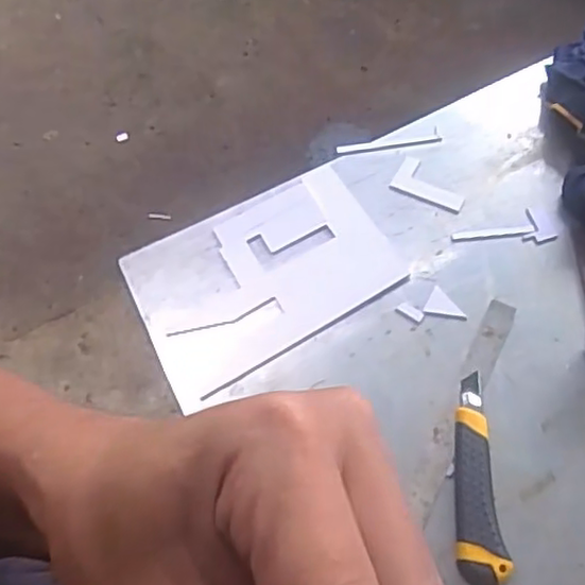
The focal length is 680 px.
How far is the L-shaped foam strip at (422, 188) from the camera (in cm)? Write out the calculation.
Opposite edges: (397, 170), (464, 201)
Real size ~ 8.2 cm
Size in the image = sqrt((464 - 397)**2 + (201 - 170)**2) = 74 px
Depth = focal length * real size / size in the image = 680 * 8.2 / 74 = 75.4 cm
